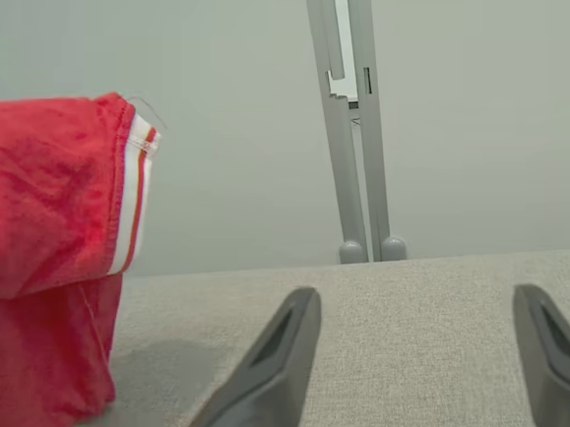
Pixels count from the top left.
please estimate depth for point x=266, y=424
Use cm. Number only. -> 7.9
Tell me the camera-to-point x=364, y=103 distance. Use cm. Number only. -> 69.9
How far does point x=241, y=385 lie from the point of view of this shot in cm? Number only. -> 8.3
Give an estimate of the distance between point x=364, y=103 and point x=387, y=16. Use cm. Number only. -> 11.7
